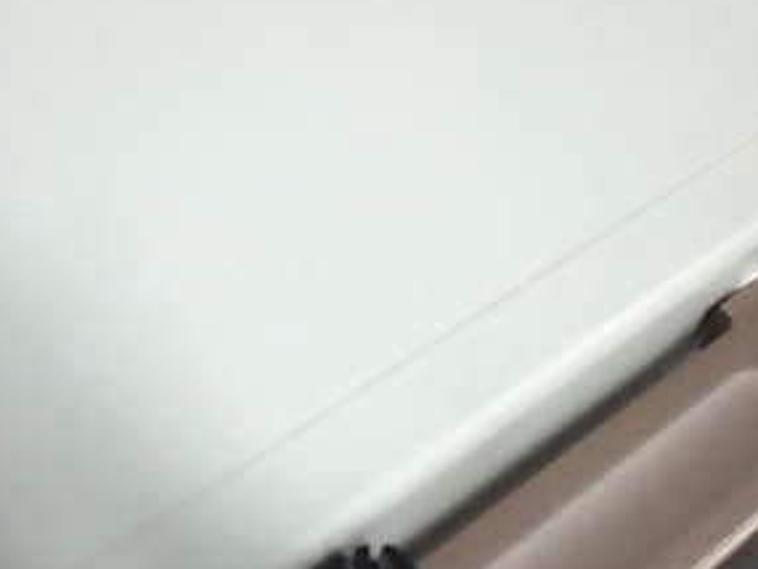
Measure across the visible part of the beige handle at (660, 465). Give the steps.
Actual span ~ 2.3 cm
Edges: (616, 415), (735, 550)
Apparent span = sqrt((735 - 616)**2 + (550 - 415)**2) = 180 px
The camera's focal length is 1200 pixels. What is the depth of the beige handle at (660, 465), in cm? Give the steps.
Depth = focal length * actual span / apparent span = 1200 * 2.3 / 180 = 15.3 cm
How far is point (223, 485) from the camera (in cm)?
13.7
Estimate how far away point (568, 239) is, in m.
0.163
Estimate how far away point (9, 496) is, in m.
0.134
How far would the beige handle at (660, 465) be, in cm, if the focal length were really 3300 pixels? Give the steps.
Depth = focal length * actual span / apparent span = 3300 * 2.3 / 180 = 42.2 cm
